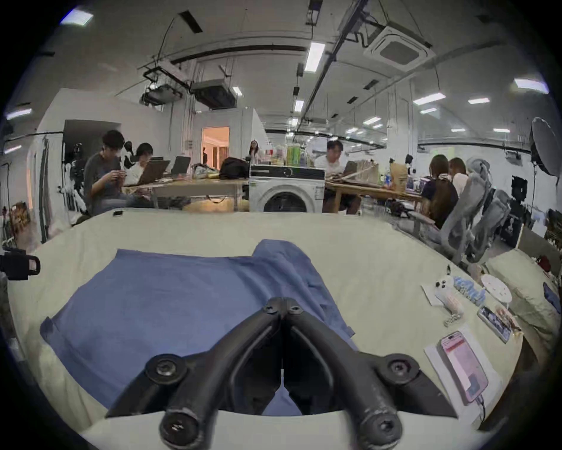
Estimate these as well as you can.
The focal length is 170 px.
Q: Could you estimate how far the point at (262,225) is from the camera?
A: 0.760 m from the camera.
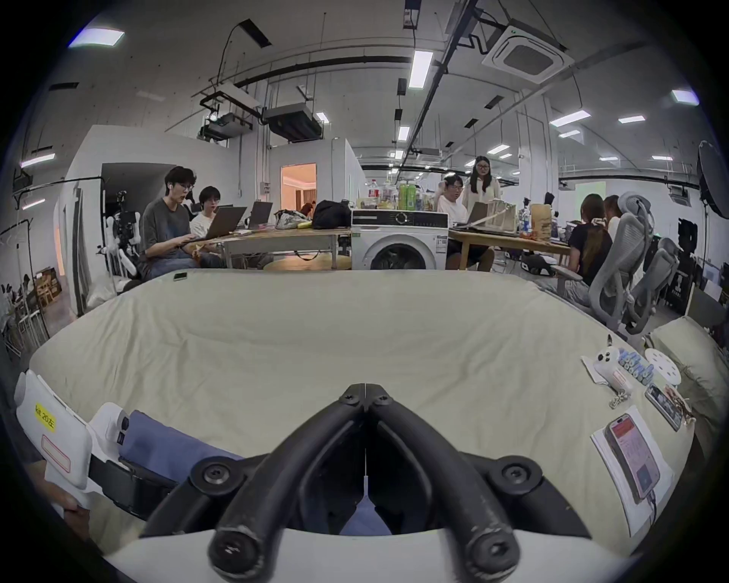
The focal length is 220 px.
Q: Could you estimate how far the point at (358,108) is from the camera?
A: 5.530 m from the camera.
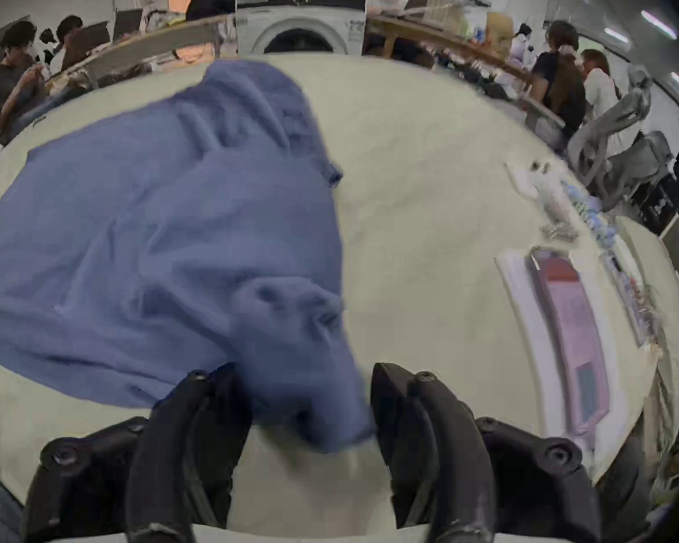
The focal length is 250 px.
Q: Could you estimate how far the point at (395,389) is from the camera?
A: 0.088 m from the camera.
